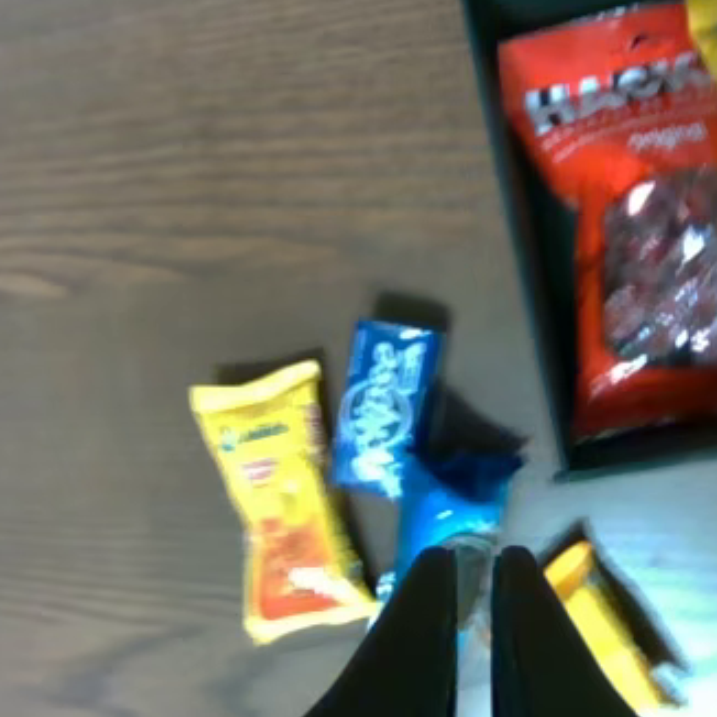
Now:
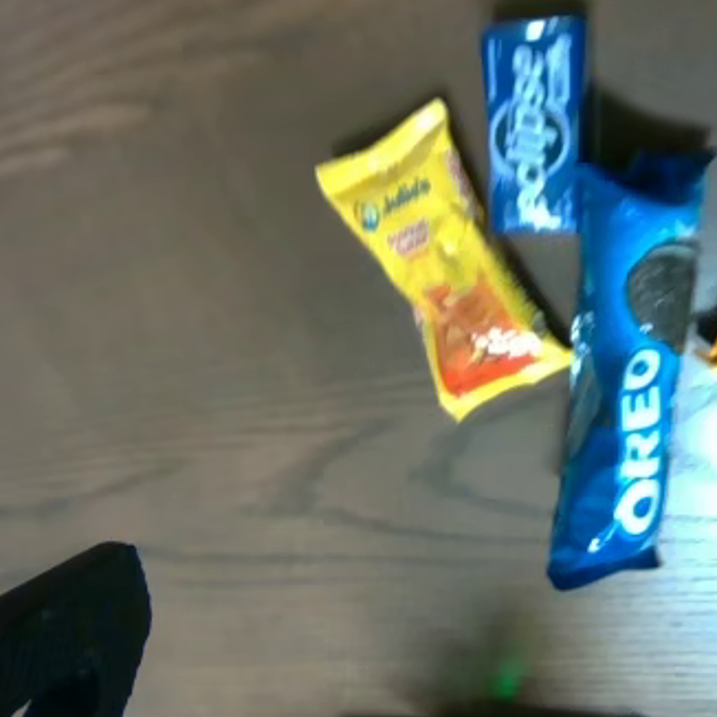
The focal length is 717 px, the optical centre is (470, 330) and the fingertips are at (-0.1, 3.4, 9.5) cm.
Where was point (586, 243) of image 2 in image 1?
[401, 514]
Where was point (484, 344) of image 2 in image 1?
[300, 579]
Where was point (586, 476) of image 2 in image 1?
out of view
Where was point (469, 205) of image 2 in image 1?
[318, 454]
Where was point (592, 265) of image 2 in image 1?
[402, 536]
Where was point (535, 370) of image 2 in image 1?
[339, 613]
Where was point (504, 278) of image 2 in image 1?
[333, 523]
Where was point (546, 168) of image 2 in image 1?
[386, 440]
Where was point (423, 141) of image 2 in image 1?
[288, 391]
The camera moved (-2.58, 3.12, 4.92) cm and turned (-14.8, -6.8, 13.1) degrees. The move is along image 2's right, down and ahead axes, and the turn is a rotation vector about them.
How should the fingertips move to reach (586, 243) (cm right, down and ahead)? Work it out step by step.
In image 1: (401, 514)
Lens distortion: small
Corrected for the turn = (401, 514) rotated by (14.8, 6.8, -13.1) degrees = (508, 327)
Parallax in y = 327 − 243 = 84 px
Pixels from centre = 327 − 330 = -3 px
Depth = (focal length × move down − pixels from centre × move ahead) ÷ parallax = (717 × 3.12 − (-3) × 4.92) ÷ 84 = (2237.04 − (-14.76)) ÷ 84 = 2251.8 ÷ 84 = 26.8 cm
Right of the camera = (x − centre x) × depth ÷ focal length = (586 − 470) × 26.8 ÷ 717 = 4.3 cm
Down from the camera = (y − centre y) × depth ÷ focal length = (243 − 330) × 26.8 ÷ 717 = -3.3 cm
From the fingertips = (right, down, depth) − fingertips = (4.3, -3.3, 26.8) − (-0.1, 3.4, 9.5) = (4.4, -6.7, 17.3) cm
Would closing now pinch that exact spot? no
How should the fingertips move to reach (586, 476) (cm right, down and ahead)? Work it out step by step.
In image 1: out of view, so can't triangulate
Depth by eye ≈ 28.7 cm
Right of the camera = (x − centre x) × depth ÷ focal length = (586 − 470) × 28.7 ÷ 717 = 4.6 cm
Down from the camera = (y − centre y) × depth ÷ focal length = (476 − 330) × 28.7 ÷ 717 = 5.8 cm
From the fingertips = (right, down, depth) − fingertips = (4.6, 5.8, 28.7) − (-0.1, 3.4, 9.5) = (4.7, 2.4, 19.2) cm
Would closing now pinch that exact spot? no
